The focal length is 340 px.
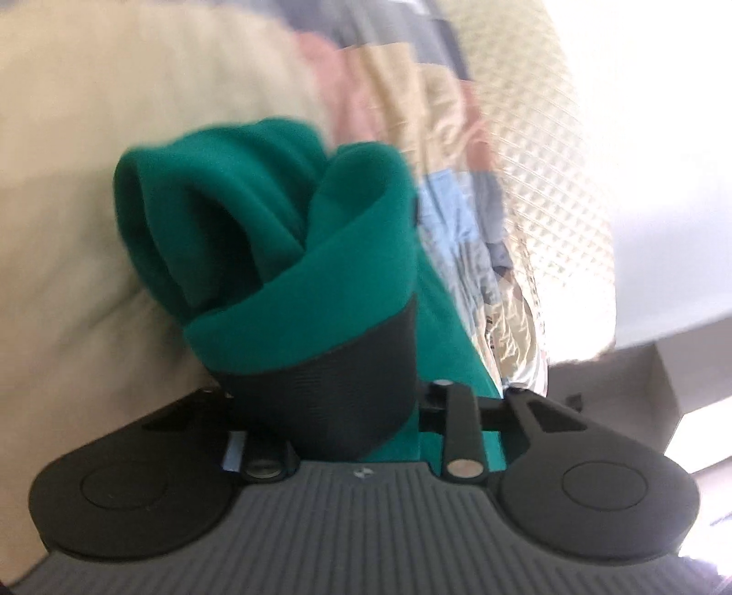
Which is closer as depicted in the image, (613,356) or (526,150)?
(526,150)

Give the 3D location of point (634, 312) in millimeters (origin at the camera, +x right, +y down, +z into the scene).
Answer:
(1229, 115, 1224)

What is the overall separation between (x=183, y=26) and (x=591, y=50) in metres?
1.197

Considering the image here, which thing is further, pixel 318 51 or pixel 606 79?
pixel 606 79

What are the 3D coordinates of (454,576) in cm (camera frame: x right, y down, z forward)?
(1.2, 4.1, 3.5)

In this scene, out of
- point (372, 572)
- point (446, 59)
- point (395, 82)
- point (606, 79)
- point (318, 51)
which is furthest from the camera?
point (606, 79)

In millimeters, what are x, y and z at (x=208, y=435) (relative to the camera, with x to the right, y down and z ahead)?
(-37, 35, 69)

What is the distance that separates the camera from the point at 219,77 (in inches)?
6.79

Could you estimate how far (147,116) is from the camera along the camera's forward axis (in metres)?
0.123

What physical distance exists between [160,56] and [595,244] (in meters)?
1.278

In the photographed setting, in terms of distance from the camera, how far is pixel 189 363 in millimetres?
122

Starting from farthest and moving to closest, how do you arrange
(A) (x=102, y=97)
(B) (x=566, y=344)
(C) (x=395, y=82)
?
(B) (x=566, y=344) → (C) (x=395, y=82) → (A) (x=102, y=97)

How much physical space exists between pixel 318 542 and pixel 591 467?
2.14 inches

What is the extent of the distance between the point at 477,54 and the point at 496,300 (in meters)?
0.698

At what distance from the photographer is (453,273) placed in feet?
1.914

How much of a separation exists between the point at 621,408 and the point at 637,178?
45.55 inches

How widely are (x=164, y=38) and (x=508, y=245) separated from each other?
1.132 metres

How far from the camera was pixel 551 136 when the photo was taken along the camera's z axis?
0.866 metres

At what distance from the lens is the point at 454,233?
638mm

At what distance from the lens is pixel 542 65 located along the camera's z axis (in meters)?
0.751

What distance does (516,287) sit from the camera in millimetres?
859

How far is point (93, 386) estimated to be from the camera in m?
0.084

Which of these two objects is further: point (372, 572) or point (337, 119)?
point (337, 119)
